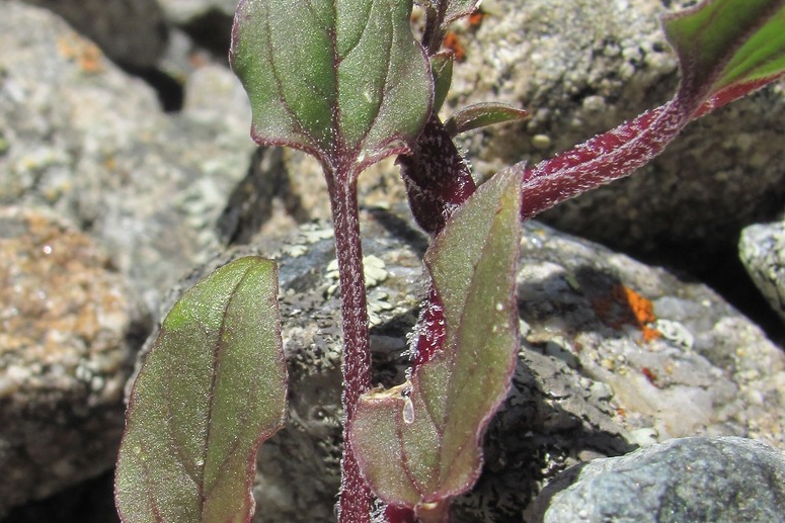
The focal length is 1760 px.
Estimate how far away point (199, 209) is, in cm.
27.4
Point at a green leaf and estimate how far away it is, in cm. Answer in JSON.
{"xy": [466, 364], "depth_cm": 15.8}
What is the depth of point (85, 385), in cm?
22.1
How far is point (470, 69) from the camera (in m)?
0.214
